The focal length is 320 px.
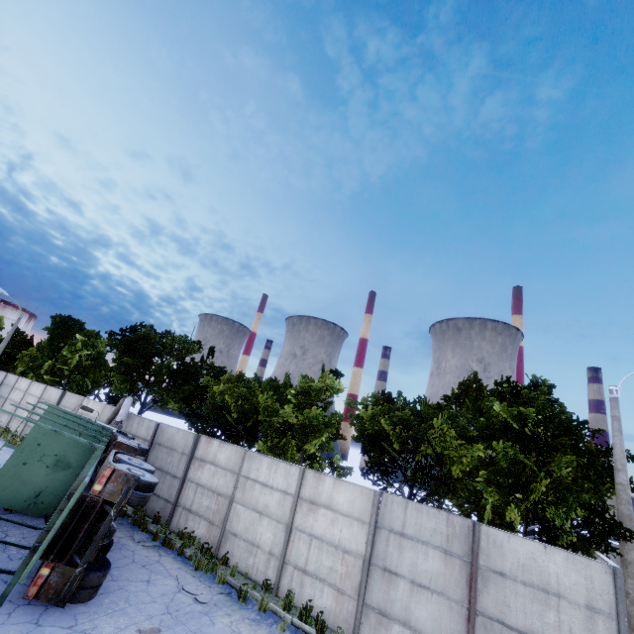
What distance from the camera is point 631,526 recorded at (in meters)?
9.73

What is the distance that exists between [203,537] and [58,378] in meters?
22.6

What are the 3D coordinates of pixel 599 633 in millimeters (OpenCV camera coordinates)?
(5925, 6630, 6641)

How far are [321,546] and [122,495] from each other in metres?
6.06

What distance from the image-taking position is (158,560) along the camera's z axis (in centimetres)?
1029

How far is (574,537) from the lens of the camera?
869 cm

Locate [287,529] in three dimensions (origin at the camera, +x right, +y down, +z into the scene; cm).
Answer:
(-97, 707, 1055)

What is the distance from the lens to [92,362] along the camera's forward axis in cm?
2872

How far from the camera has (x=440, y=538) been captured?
8.75 m

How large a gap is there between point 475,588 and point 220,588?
7143 mm

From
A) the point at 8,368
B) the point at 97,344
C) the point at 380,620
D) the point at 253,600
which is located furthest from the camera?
the point at 8,368

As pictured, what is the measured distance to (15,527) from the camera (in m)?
10.0

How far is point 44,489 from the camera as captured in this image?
11.1 meters

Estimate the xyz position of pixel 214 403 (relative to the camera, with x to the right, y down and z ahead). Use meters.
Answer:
(-5.39, 4.56, 16.67)

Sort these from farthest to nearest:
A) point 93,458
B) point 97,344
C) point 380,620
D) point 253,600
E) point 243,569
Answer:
1. point 97,344
2. point 243,569
3. point 253,600
4. point 380,620
5. point 93,458

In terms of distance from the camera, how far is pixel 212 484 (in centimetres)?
1282

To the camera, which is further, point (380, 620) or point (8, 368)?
point (8, 368)

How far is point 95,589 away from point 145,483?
94.1 inches

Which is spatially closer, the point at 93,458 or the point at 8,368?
the point at 93,458

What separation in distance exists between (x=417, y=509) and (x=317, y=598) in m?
3.96

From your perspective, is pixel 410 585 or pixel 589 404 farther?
pixel 589 404

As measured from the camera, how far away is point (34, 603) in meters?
7.00

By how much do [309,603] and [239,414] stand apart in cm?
870
